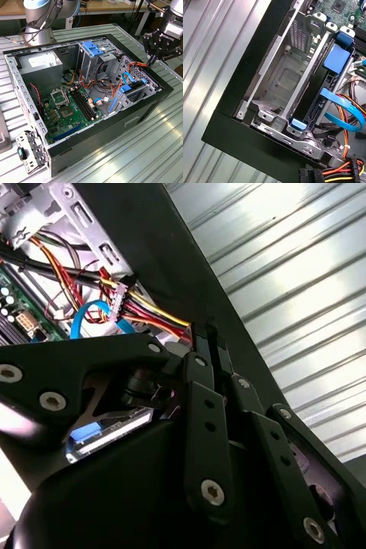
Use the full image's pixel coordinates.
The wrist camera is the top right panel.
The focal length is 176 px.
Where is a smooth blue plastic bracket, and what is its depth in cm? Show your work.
Pixel: (338, 58)
Opposite edges: (330, 70), (342, 48)
Size in the image = √((342 − 330)² + (70 − 48)²) = 25 px
Real size ≈ 2.6 cm
Depth = focal length × real size ÷ size in the image = 176 × 2.6 ÷ 25 = 18.3 cm
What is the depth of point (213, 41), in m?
0.344
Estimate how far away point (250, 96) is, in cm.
18.4
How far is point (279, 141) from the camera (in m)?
0.183
